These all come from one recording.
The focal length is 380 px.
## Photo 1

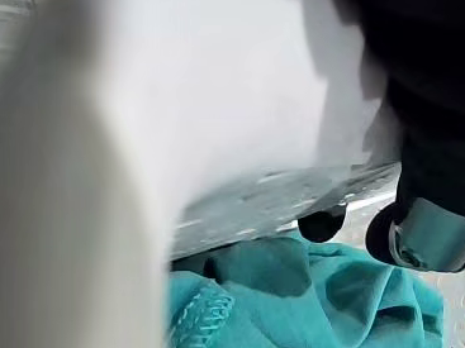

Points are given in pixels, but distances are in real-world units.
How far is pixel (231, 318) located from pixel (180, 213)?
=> 5.4 cm
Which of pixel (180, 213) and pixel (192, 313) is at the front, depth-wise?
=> pixel (180, 213)
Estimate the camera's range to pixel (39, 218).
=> 4.8 cm
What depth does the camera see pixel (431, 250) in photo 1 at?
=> 7.7 cm
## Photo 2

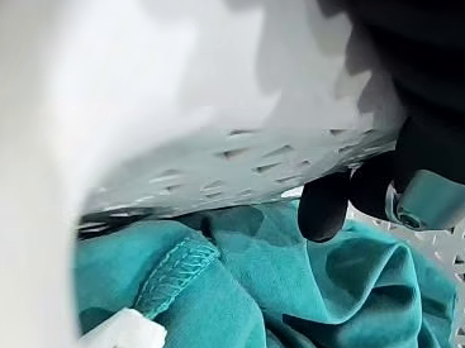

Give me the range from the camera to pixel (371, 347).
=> 13.0 cm
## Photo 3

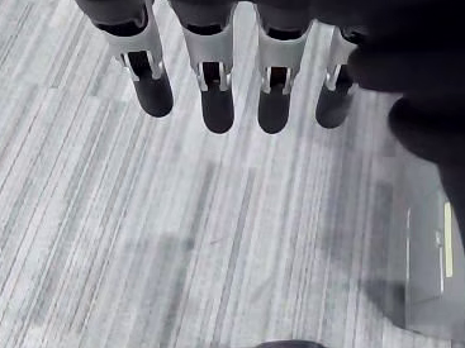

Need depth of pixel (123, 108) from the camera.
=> 70.4 cm
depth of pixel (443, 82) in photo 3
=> 5.3 cm
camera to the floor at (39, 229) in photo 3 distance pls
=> 62.4 cm
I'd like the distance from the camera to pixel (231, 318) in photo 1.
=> 10.5 cm
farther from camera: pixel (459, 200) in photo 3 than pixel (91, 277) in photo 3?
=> no
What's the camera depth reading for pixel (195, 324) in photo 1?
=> 10.1 cm
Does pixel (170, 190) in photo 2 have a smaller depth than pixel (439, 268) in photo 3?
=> yes
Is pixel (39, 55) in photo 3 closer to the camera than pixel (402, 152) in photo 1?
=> no
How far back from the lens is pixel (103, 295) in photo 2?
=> 9.7 cm
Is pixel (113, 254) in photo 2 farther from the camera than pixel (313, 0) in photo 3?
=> yes
